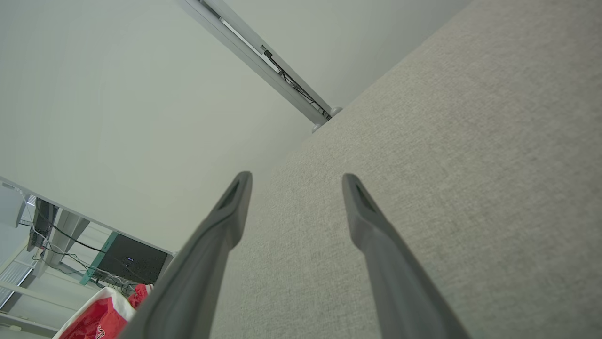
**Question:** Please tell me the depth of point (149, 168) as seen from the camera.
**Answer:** About 82 cm.

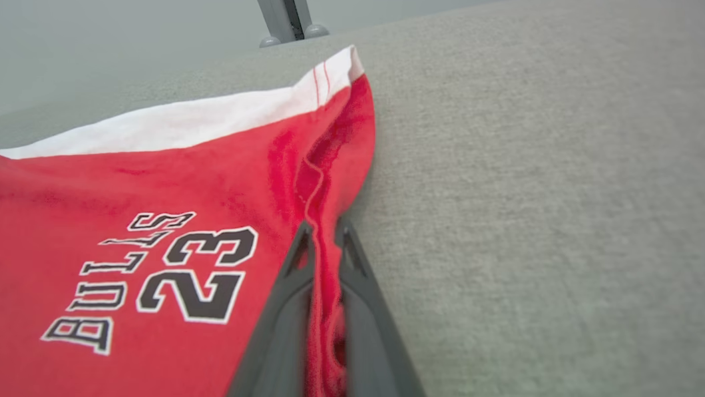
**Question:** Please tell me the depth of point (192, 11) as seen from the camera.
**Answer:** About 49 cm.

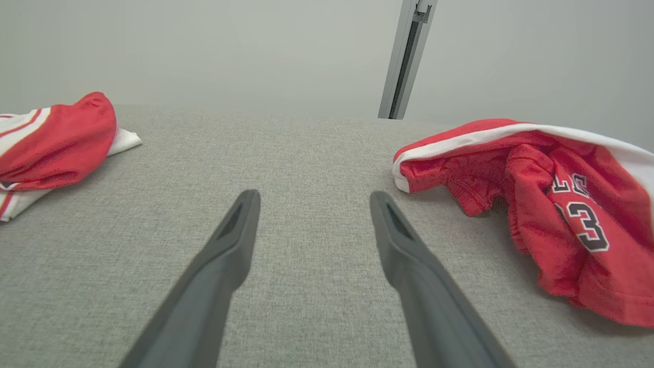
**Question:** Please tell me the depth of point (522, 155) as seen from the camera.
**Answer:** About 20 cm.

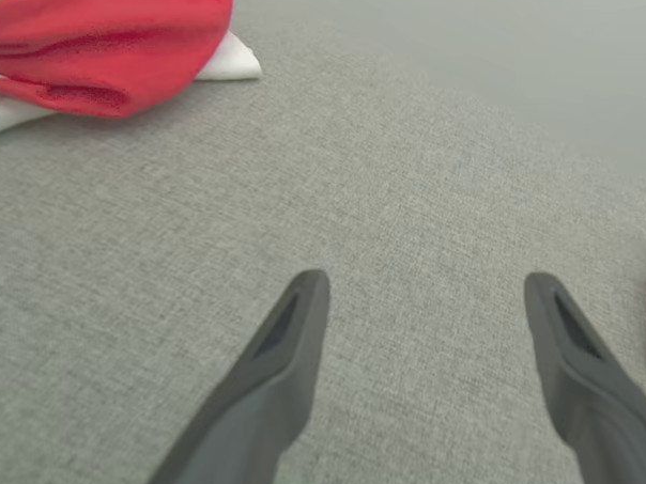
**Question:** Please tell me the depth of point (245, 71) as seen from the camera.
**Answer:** About 27 cm.

